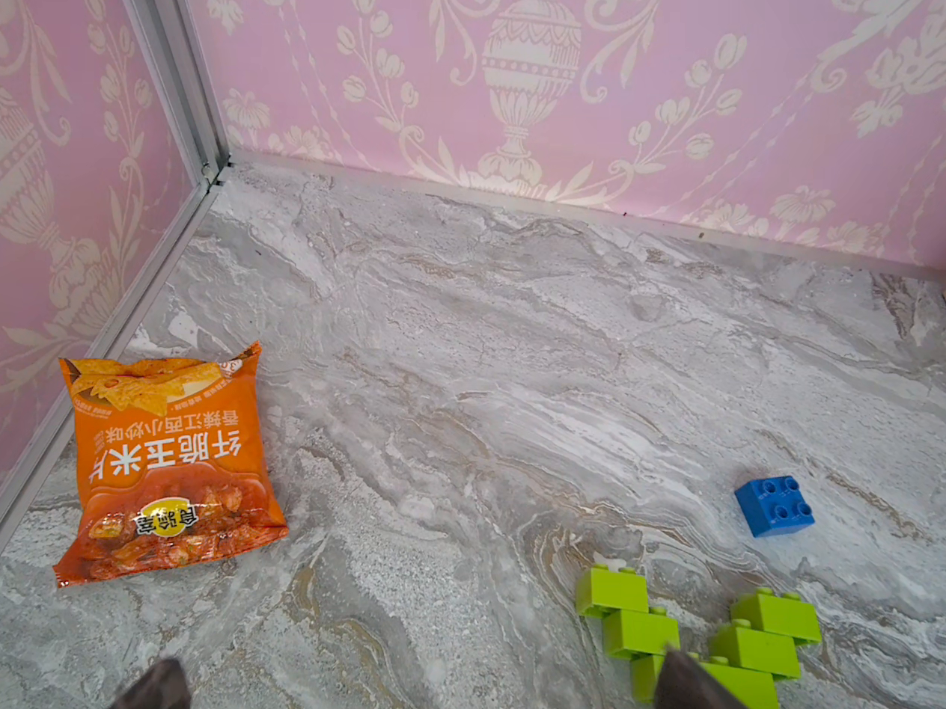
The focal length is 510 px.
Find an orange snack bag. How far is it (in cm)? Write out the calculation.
Position in the image: (177, 499)
Opposite edges: (144, 360), (173, 567)
Apparent size = √((173 − 144)² + (567 − 360)²) = 209 px
True size ≈ 12.9 cm
Depth = focal length × true size ÷ apparent size = 510 × 12.9 ÷ 209 = 31.5 cm
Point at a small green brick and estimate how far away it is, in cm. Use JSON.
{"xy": [761, 651], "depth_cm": 27.6}
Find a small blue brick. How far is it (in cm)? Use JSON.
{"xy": [771, 502], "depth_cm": 33.4}
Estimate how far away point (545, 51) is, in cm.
42.5
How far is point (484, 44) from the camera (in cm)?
43.1
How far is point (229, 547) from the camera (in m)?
0.309
